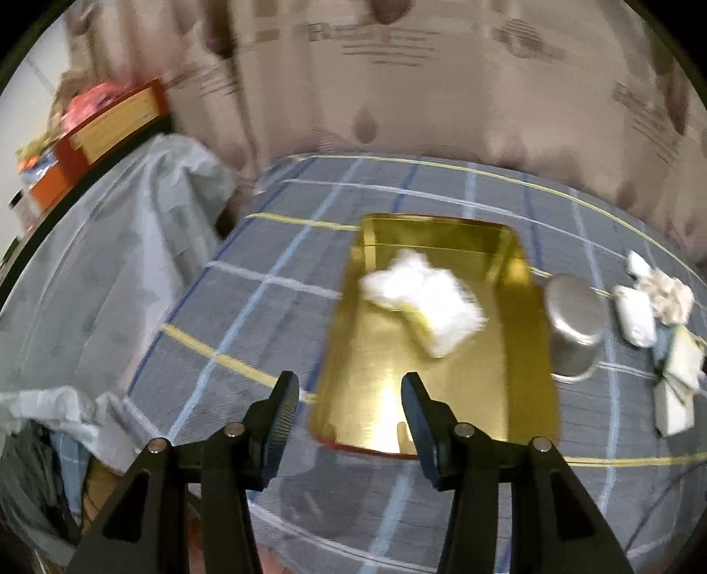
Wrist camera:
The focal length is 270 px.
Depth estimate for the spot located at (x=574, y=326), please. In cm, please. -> About 18.6 cm
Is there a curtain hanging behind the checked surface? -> Yes, a patterned curtain hangs across the back.
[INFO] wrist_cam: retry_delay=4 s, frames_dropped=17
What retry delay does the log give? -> 4 s
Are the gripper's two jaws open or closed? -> Open
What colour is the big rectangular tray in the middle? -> Gold
